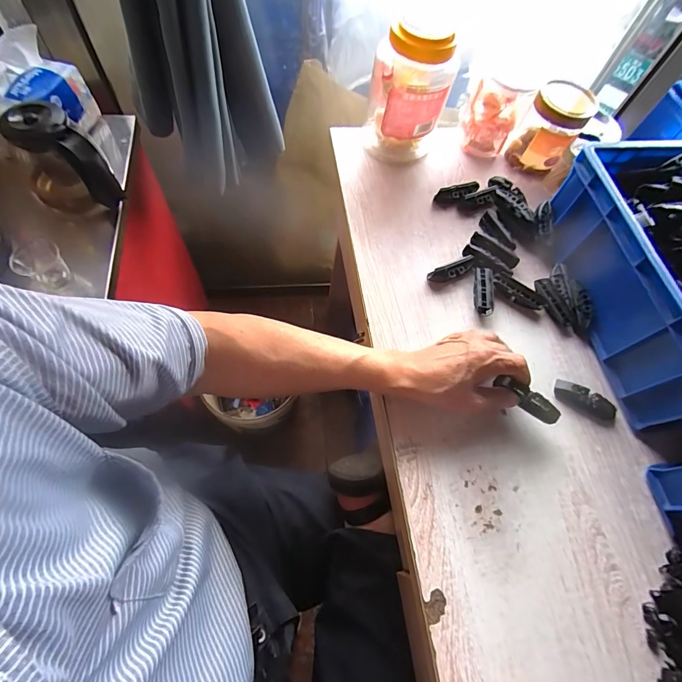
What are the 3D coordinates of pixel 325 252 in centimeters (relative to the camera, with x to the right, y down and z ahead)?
(-5.0, -29.0, 120.5)

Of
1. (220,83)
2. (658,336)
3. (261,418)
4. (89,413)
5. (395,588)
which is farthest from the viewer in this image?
(261,418)

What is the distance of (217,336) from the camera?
1.161 feet

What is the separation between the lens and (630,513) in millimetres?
391

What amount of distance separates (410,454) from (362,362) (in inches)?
4.48

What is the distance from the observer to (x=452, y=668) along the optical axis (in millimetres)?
317

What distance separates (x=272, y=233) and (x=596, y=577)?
1.156 meters

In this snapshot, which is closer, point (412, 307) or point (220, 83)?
point (412, 307)

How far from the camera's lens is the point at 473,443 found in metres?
0.401

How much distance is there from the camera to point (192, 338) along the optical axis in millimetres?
339

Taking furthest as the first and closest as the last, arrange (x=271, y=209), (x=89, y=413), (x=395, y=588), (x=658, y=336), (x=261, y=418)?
1. (x=271, y=209)
2. (x=261, y=418)
3. (x=395, y=588)
4. (x=658, y=336)
5. (x=89, y=413)

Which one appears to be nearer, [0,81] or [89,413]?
[89,413]

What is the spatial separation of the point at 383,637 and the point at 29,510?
0.450 meters

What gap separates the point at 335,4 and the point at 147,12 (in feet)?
1.804

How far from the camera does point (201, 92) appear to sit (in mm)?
607

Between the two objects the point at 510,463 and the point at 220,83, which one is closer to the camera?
the point at 510,463

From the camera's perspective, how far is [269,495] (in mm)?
502

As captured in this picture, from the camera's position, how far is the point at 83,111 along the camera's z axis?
1.984 ft

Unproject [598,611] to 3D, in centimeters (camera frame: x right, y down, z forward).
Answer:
(24.5, 25.7, 34.8)

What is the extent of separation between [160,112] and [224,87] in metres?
0.134

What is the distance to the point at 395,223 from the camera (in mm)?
529

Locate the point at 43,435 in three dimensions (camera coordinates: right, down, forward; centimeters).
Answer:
(-17.7, 5.6, 21.7)

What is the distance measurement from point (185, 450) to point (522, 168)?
0.689 meters
